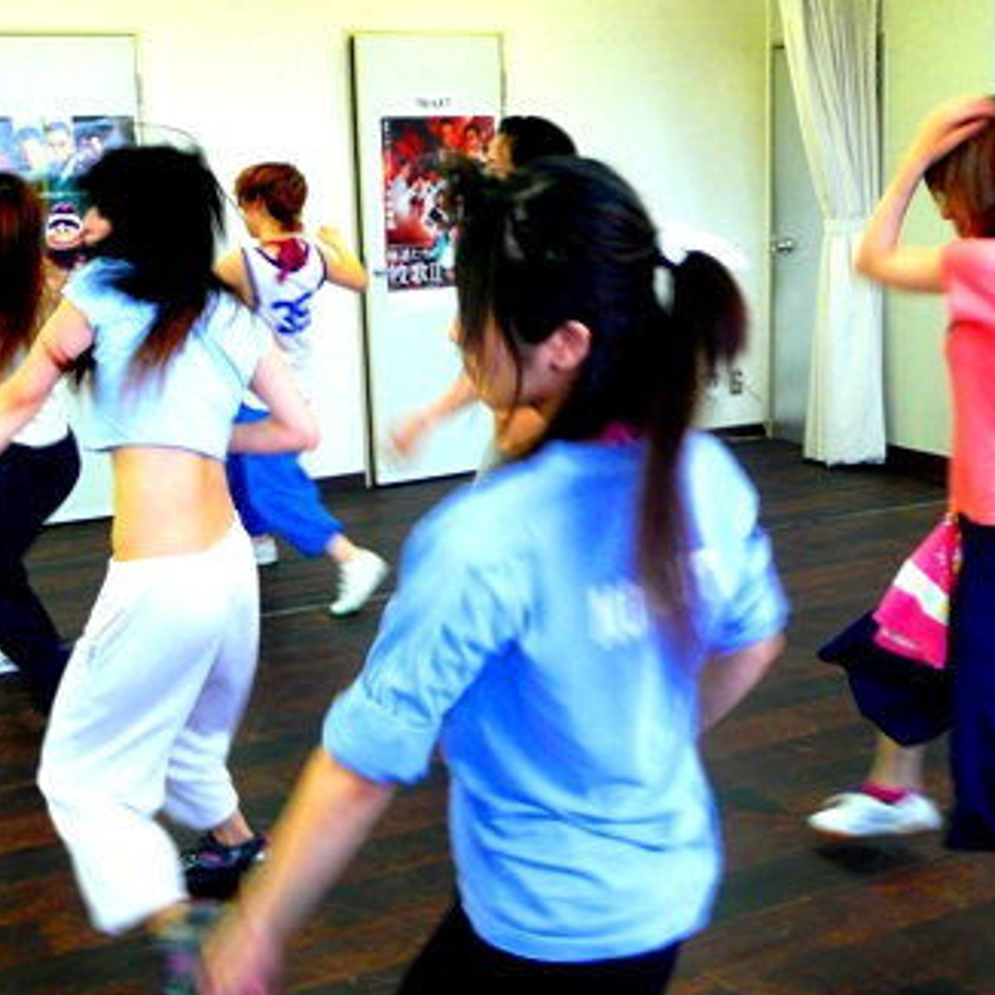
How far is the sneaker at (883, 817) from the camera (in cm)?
362.7
